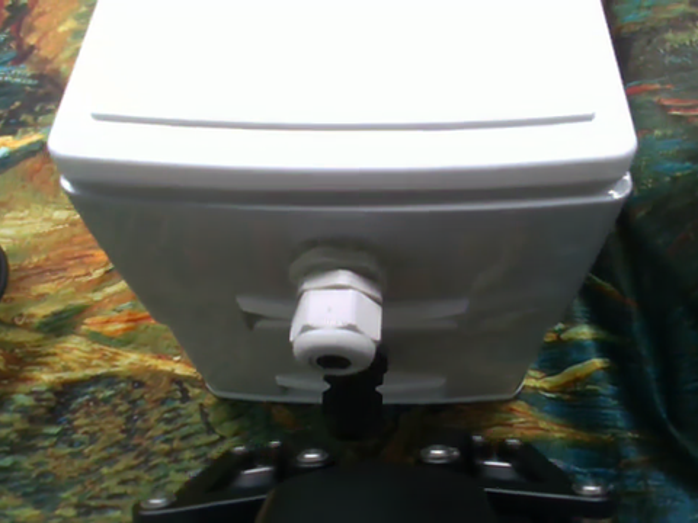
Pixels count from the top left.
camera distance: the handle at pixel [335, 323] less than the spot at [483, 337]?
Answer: yes
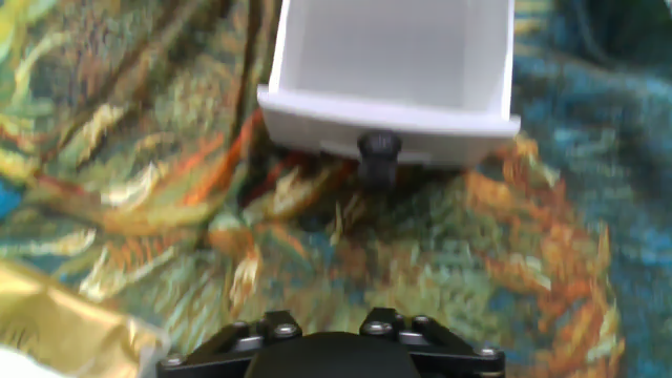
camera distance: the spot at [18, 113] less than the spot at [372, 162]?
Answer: no
